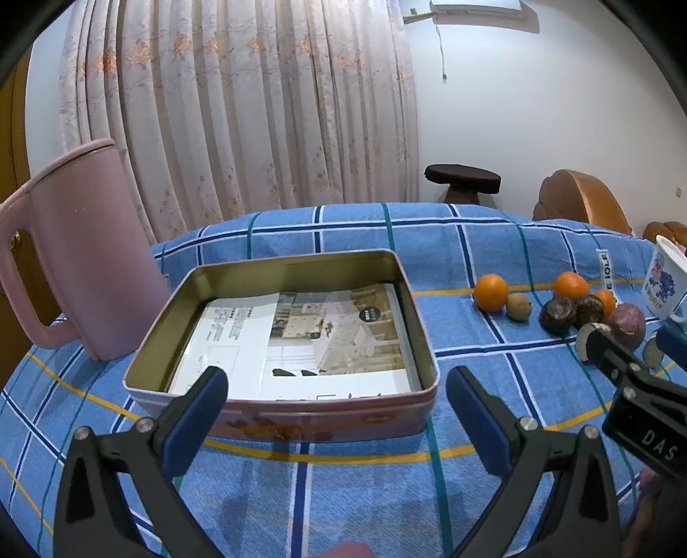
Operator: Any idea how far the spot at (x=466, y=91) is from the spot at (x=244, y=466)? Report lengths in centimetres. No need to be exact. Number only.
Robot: 262
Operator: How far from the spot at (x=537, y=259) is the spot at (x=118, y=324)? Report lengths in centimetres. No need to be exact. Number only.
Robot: 46
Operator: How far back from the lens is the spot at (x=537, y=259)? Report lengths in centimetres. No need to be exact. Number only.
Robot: 23
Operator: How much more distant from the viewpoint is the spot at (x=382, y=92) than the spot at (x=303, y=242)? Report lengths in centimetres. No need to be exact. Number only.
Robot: 119
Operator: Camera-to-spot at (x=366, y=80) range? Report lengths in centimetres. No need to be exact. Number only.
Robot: 130
